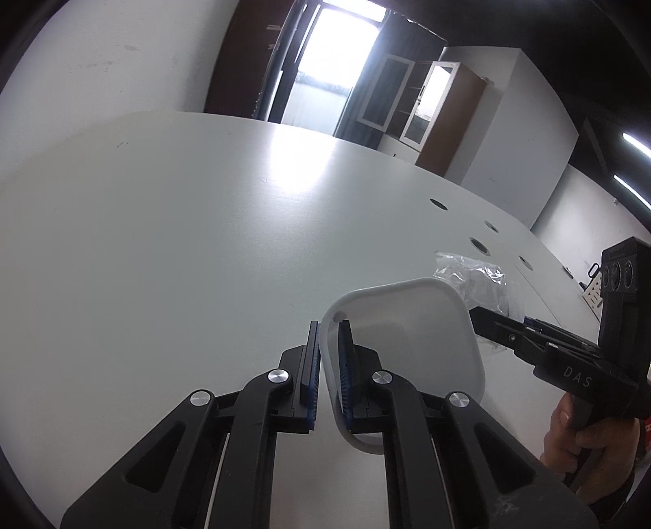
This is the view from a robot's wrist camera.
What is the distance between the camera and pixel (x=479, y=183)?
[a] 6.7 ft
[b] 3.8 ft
[a] 6.7 ft
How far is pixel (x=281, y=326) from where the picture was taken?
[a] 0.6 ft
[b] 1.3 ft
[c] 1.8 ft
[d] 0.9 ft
[a] 0.6 ft
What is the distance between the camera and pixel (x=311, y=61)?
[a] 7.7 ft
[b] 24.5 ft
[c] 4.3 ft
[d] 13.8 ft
[a] 7.7 ft
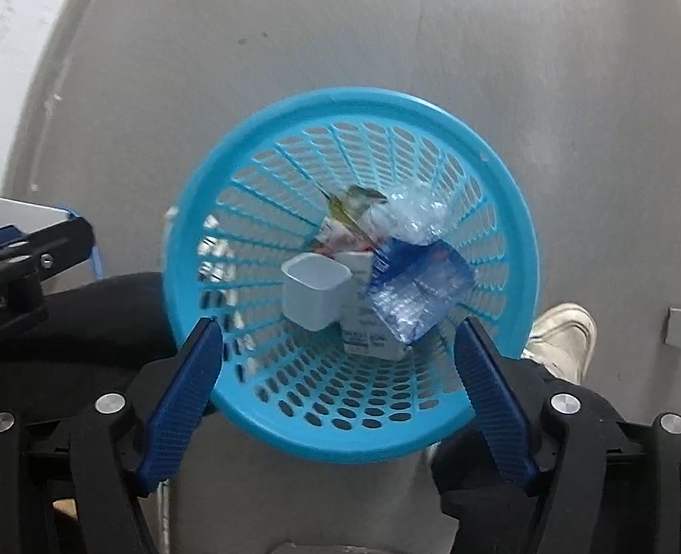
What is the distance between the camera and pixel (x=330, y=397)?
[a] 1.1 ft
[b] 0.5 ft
[a] 1.1 ft
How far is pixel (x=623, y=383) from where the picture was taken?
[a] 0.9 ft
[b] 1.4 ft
[b] 1.4 ft
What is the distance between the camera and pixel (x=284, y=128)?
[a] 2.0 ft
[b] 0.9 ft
[b] 0.9 ft
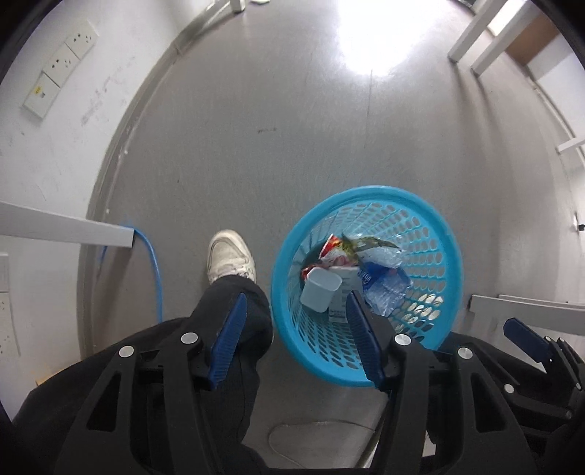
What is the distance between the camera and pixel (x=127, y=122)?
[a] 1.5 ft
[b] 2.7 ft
[a] 1.5 ft
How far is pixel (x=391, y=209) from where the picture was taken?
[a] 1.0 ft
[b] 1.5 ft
[a] 1.0 ft
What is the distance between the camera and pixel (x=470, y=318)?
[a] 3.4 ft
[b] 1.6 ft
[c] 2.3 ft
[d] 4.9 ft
[b] 1.6 ft
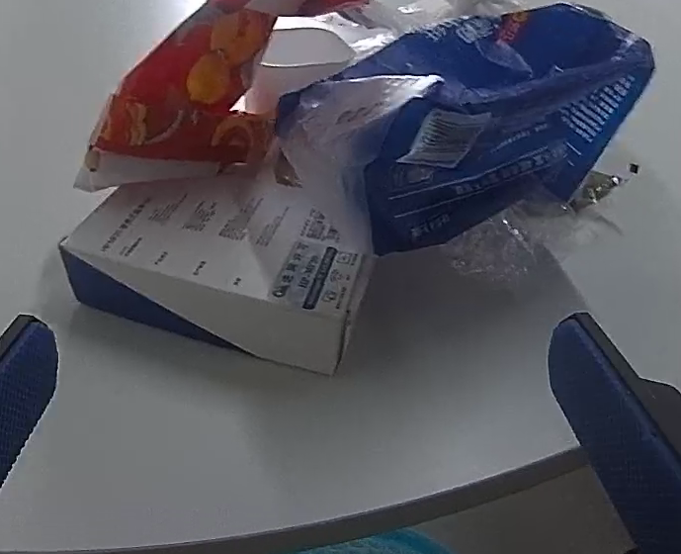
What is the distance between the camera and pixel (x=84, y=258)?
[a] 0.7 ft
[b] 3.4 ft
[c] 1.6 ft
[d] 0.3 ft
[a] 0.7 ft
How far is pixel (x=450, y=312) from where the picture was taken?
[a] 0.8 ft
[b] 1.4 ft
[a] 0.8 ft
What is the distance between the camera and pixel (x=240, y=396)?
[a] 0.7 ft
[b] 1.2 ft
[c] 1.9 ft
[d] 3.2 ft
[a] 0.7 ft
